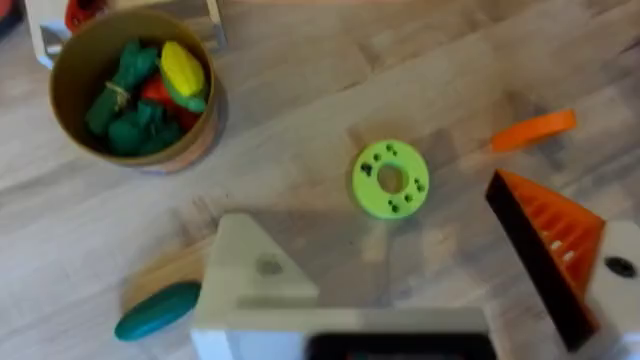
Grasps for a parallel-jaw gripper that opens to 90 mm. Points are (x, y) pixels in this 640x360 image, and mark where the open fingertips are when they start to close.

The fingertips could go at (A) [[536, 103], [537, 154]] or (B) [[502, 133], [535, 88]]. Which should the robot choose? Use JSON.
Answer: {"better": "A", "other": "misses"}

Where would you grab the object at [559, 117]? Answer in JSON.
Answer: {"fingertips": [[534, 110], [539, 147]]}

